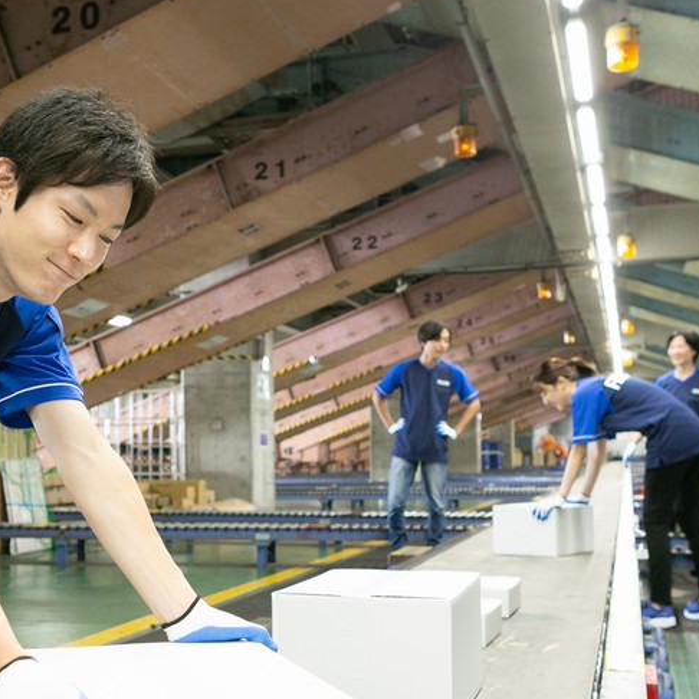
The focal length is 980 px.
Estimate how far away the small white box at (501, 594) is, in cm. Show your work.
Edges: (503, 575), (503, 619)
Physical size ≈ 15.3 cm
Size in the image = 619 - 575 = 44 px
Depth = focal length · physical size / size in the image = 980 · 15.3 / 44 = 340.8 cm
